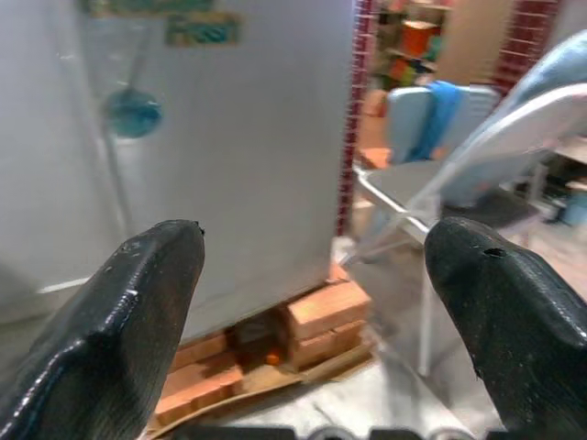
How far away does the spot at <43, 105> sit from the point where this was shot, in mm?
About 875 mm.

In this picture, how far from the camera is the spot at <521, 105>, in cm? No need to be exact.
About 75 cm.

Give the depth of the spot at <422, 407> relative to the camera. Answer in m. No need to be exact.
About 0.92 m.

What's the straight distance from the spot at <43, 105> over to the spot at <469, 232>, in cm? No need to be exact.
About 105 cm.

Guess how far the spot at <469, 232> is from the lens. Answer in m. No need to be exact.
About 0.09 m.

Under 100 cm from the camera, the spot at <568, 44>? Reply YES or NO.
YES.

